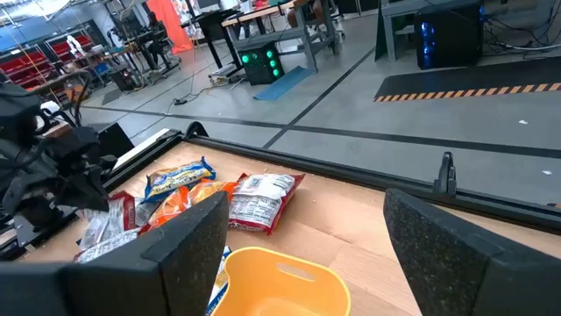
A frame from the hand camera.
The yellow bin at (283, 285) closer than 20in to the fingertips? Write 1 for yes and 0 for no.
1

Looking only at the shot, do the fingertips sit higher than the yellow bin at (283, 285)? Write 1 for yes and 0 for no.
1

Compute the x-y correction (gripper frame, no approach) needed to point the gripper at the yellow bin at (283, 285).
left 0.3in and down 6.5in

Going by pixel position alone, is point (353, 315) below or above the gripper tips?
below

